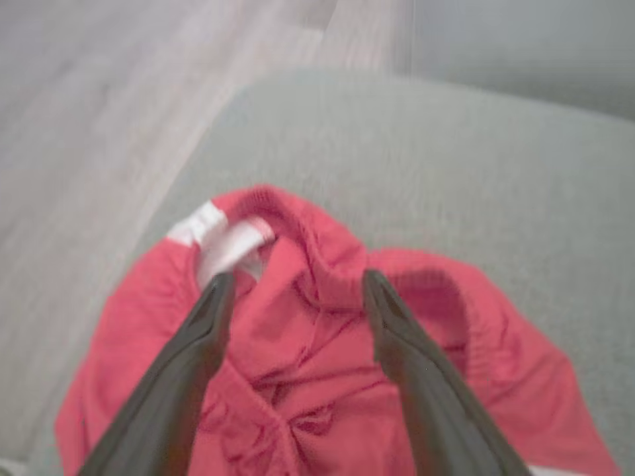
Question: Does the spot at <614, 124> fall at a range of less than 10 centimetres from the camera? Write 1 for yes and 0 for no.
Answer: 0

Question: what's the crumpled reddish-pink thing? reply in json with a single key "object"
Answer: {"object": "garment"}

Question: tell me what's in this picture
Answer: a robot gripper's two dark fingers are over a crumpled reddish-pink garment with some white bits, lying on a grey-green surface above a pale floor.

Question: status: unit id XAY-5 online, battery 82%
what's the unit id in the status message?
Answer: it's XAY-5

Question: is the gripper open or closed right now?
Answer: the gripper is open, with a gap between its two dark fingers.

